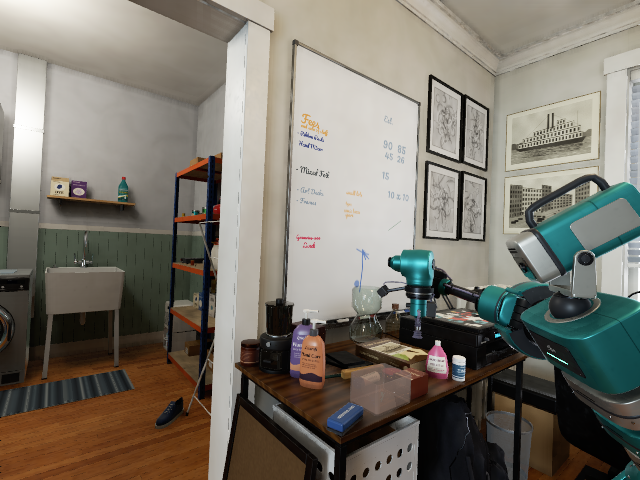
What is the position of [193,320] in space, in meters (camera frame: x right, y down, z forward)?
(-1.016, 0.647, 2.674)

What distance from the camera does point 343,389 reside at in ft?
3.437

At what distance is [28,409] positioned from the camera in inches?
86.84

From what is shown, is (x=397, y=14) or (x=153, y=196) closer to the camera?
(x=397, y=14)

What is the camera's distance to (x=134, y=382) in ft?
8.829

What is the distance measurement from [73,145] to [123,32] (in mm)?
1277

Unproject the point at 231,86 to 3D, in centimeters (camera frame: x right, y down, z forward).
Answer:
(-39.2, -68.0, 147.6)

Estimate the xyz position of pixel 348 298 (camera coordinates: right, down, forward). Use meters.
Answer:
(0.150, 0.309, 1.758)

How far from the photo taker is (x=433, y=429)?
1.338m

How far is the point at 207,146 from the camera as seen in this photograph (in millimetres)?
3687

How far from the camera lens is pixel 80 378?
2.715 metres

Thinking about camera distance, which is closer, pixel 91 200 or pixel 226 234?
pixel 226 234

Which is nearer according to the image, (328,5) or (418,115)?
(328,5)

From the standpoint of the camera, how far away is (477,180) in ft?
8.614

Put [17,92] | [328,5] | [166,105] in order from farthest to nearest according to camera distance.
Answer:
1. [166,105]
2. [17,92]
3. [328,5]

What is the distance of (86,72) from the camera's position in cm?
326.8

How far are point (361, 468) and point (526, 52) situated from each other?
304.6 cm

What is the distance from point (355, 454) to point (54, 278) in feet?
9.429

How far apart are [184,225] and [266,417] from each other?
325.5 cm

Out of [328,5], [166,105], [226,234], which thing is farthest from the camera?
[166,105]

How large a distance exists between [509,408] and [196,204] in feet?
11.486

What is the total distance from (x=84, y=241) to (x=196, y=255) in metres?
1.060

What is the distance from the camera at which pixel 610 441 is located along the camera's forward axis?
50.29 inches
